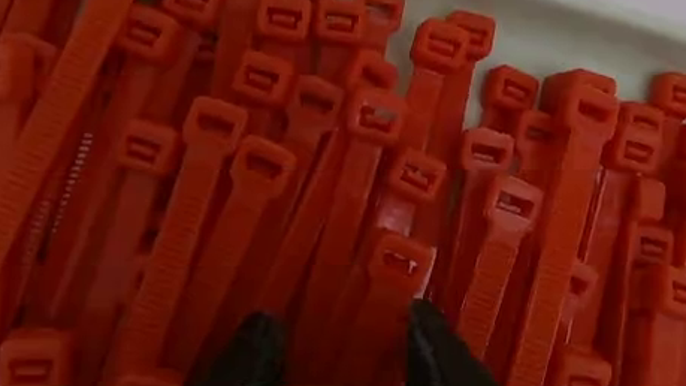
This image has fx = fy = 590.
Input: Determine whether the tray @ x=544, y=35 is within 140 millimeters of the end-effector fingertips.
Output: Yep.
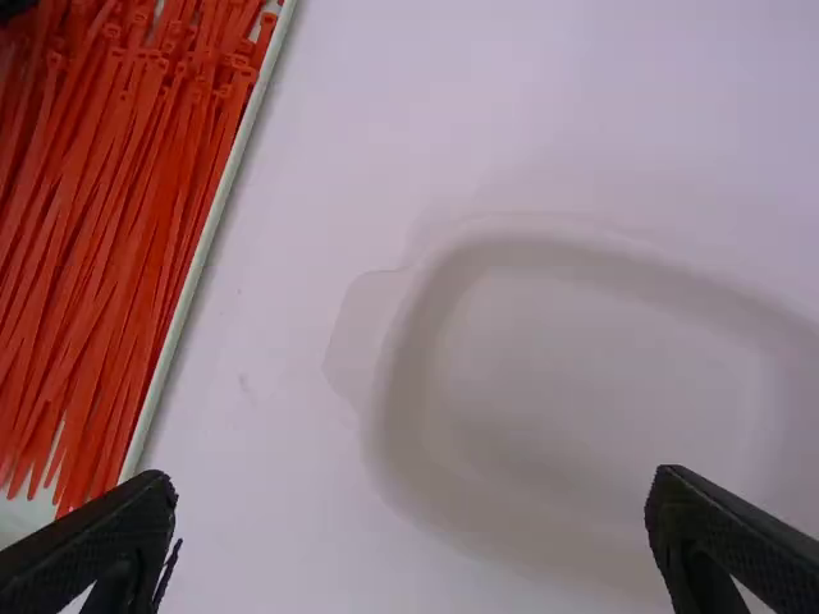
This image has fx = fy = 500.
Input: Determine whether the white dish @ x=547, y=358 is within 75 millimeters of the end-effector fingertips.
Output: Nope.
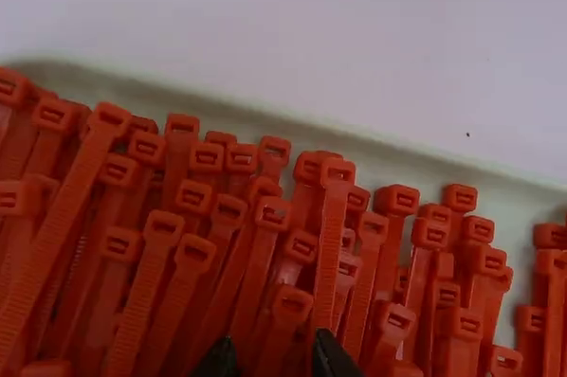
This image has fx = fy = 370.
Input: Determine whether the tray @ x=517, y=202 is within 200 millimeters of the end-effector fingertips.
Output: Yep.
